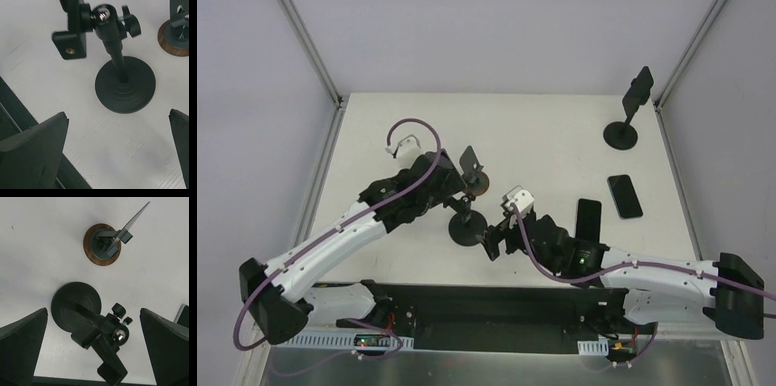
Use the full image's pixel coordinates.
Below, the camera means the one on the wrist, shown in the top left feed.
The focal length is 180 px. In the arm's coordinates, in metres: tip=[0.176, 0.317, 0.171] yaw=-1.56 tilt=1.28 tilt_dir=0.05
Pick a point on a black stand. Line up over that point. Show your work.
Black stand: at (125, 86)
Going straight down, the gripper lands at: (131, 140)
Error right in the picture ≈ -0.008 m
Error up in the picture ≈ 0.092 m
Picture right, in the arm's axes = (cos(yaw), sin(yaw)) = (cos(-1.56), sin(-1.56)) = (0.011, -1.000)
Picture up, in the arm's axes = (-sin(yaw), cos(yaw)) = (1.000, 0.011)
Move = error right × picture right + error up × picture up = -0.008 × (0.011, -1.000) + 0.092 × (1.000, 0.011) = (0.092, 0.009) m
Target = tip + move = (0.176, 0.317) + (0.092, 0.009) = (0.268, 0.326) m
Distance to move = √(0.092² + 0.009²) = 0.092 m
Lined up already (within 0.02 m)? 0.092 ≥ 0.02, so no
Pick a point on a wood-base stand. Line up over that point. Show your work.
Wood-base stand: at (181, 35)
Going straight down, the gripper lands at: (131, 140)
Error right in the picture ≈ 0.103 m
Error up in the picture ≈ 0.194 m
Picture right, in the arm's axes = (cos(yaw), sin(yaw)) = (cos(-1.56), sin(-1.56)) = (0.011, -1.000)
Picture up, in the arm's axes = (-sin(yaw), cos(yaw)) = (1.000, 0.011)
Move = error right × picture right + error up × picture up = 0.103 × (0.011, -1.000) + 0.194 × (1.000, 0.011) = (0.195, -0.101) m
Target = tip + move = (0.176, 0.317) + (0.195, -0.101) = (0.371, 0.216) m
Distance to move = √(0.195² + (-0.101)²) = 0.220 m
Lined up already (within 0.02 m)? 0.220 ≥ 0.02, so no
